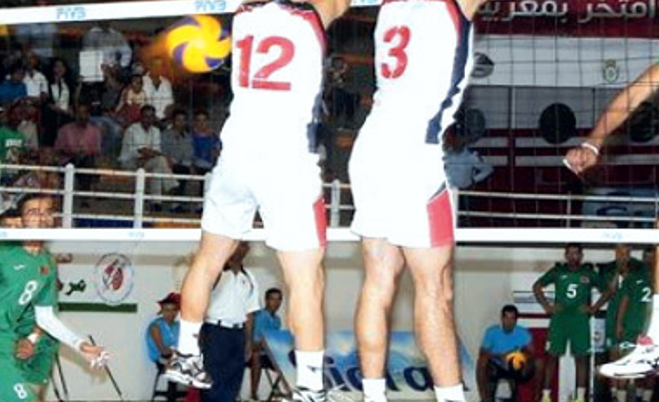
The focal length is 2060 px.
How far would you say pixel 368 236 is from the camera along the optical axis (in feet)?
36.6

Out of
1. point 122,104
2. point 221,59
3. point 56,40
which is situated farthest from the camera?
point 56,40

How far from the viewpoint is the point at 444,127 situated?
11.0 meters

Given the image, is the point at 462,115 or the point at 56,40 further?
the point at 56,40

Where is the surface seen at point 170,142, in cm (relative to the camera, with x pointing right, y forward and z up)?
(-192, 2490, 70)

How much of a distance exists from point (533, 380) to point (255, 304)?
8.22 m

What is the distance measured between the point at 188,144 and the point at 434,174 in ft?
48.8

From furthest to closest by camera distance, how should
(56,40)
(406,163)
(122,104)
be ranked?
1. (56,40)
2. (122,104)
3. (406,163)

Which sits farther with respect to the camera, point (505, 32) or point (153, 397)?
point (505, 32)

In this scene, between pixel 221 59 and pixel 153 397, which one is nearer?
pixel 221 59

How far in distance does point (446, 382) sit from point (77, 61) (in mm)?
17268

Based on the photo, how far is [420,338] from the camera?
11224 millimetres

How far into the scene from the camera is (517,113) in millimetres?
28776

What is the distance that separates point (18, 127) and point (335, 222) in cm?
477

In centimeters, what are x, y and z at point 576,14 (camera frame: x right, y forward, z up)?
(416, 3496, 314)

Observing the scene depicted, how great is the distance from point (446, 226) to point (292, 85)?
1113 mm

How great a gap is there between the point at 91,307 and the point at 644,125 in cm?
860

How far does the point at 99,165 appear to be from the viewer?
2667 centimetres

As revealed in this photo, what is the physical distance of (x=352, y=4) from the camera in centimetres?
1203

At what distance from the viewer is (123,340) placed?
26.9 meters

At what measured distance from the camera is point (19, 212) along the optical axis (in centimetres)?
1510

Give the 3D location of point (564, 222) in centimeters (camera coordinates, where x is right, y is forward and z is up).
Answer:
(361, 3190, -33)

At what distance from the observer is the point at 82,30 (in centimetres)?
2764
